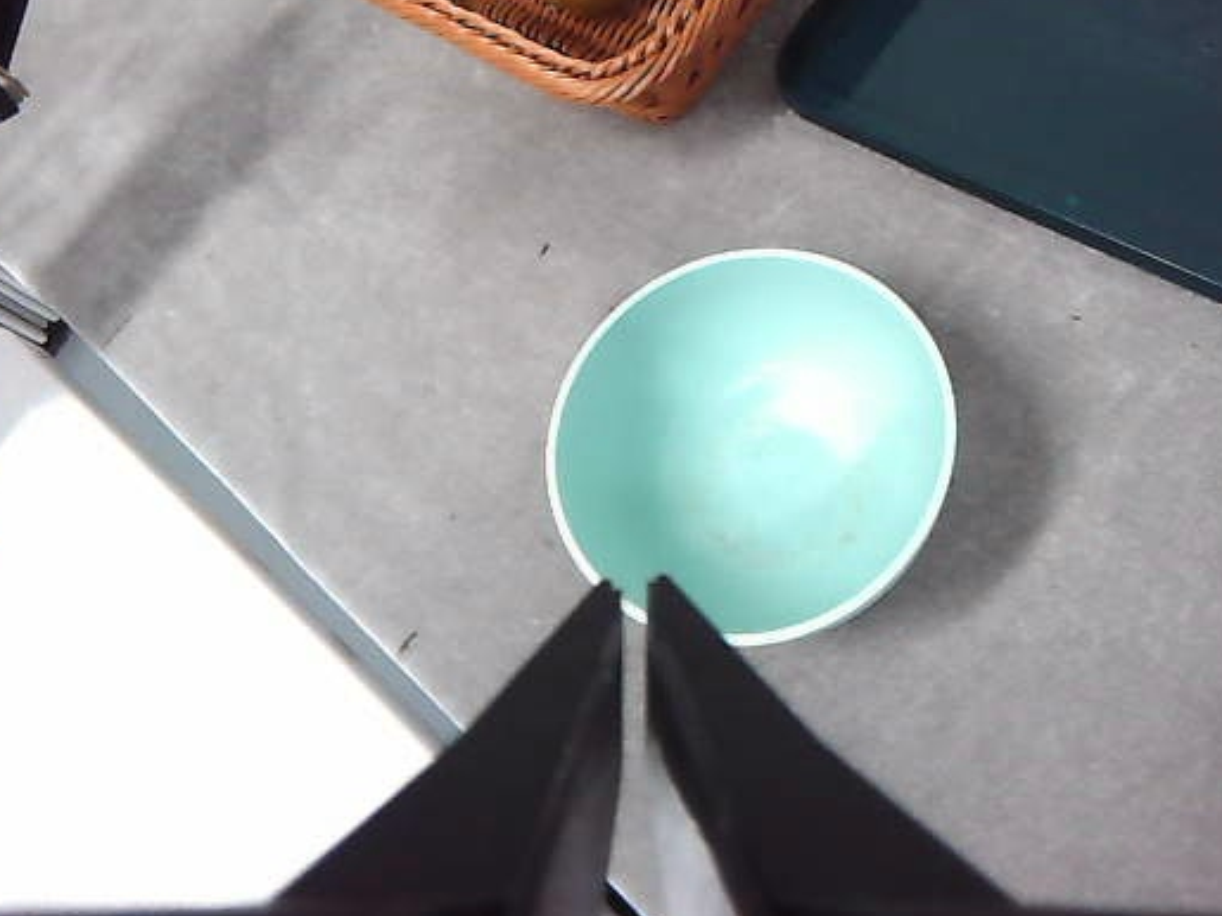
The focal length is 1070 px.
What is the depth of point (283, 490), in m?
0.42
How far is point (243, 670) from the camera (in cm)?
39.1
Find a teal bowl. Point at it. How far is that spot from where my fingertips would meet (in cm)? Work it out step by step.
Where the fingertips would meet: at (637, 614), depth ≈ 12.3 cm
Teal bowl: at (755, 430), depth ≈ 36.2 cm
Forward = object depth - fingertip depth = 36.2 - 12.3 = 23.9 cm
Right of the fingertips ≈ 4.2 cm
Down from the fingertips ≈ -0.5 cm
Distance = √(forward² + right² + down²) = √(23.9² + 4.2² + (-0.5)²) = 24.3 cm
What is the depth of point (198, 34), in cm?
56.0
